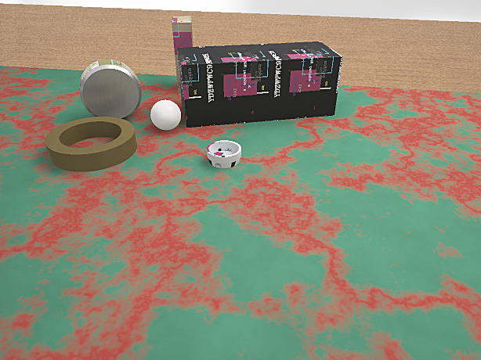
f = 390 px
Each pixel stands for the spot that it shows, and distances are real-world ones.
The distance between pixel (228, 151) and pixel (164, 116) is 10.7cm.
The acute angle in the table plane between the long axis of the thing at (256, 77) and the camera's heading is 78°.
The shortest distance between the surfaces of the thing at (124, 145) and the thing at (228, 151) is 9.8cm.
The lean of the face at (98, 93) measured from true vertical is 0°.
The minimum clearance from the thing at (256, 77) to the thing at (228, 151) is 8.3cm.
